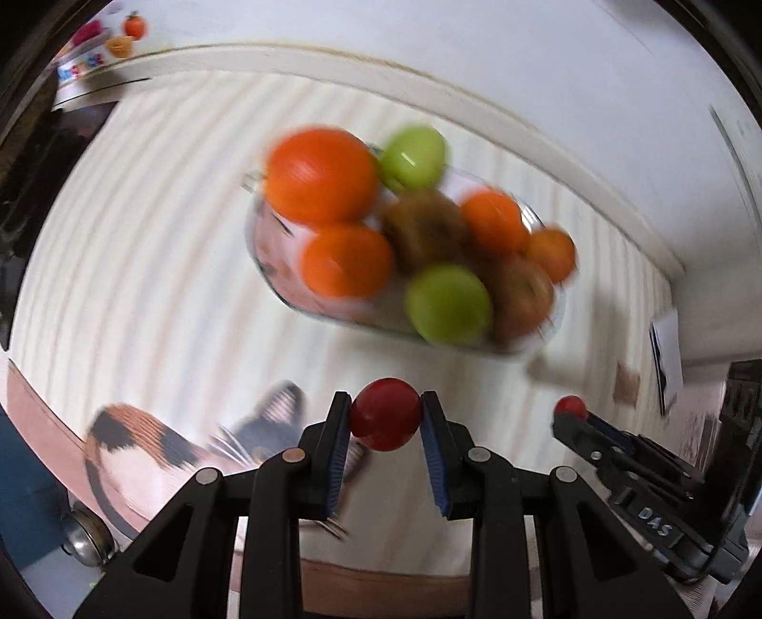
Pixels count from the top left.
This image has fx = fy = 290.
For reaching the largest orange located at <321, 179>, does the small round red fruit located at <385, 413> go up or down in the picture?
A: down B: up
B
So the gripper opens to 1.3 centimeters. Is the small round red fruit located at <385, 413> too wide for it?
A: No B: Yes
B
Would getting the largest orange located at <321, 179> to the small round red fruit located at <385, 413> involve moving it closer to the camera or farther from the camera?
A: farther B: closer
B
